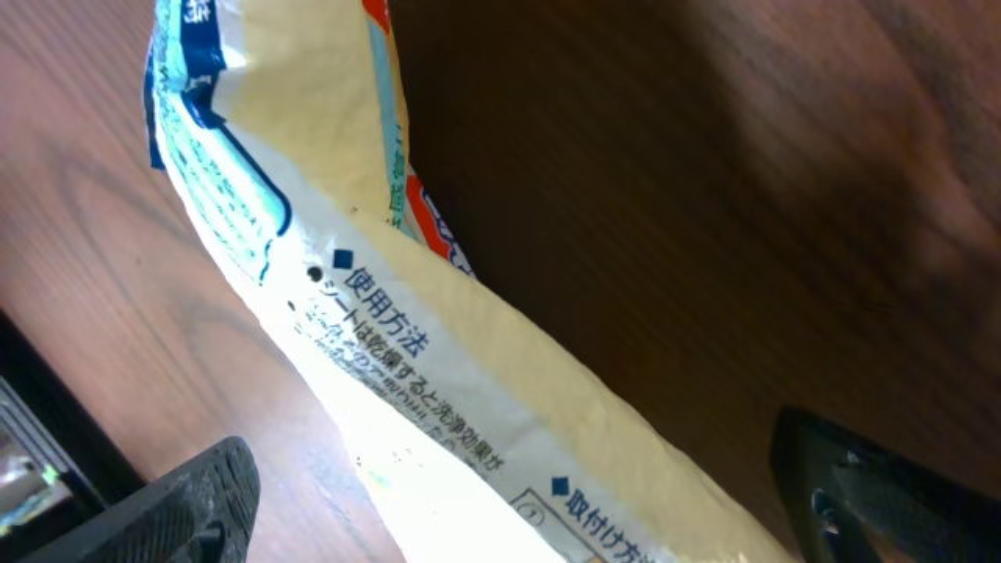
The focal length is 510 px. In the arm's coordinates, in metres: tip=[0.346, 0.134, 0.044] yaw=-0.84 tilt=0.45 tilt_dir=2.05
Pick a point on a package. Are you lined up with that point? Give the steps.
Package: at (276, 110)
Going straight down, the gripper lands at: (494, 465)
Gap right in the image ≈ -0.030 m
Gap up in the image ≈ 0.063 m
Image right, in the arm's axes = (cos(yaw), sin(yaw)) = (cos(-0.84), sin(-0.84)) = (0.667, -0.745)
Image up, in the arm's axes = (-sin(yaw), cos(yaw)) = (0.745, 0.667)
Move = gap right × image right + gap up × image up = -0.030 × (0.667, -0.745) + 0.063 × (0.745, 0.667) = (0.027, 0.064) m
Target = tip + move = (0.346, 0.134) + (0.027, 0.064) = (0.373, 0.198) m
Distance to move = √(0.027² + 0.064²) = 0.069 m
Lined up (within 0.02 m)? 0.069 ≥ 0.02, so no
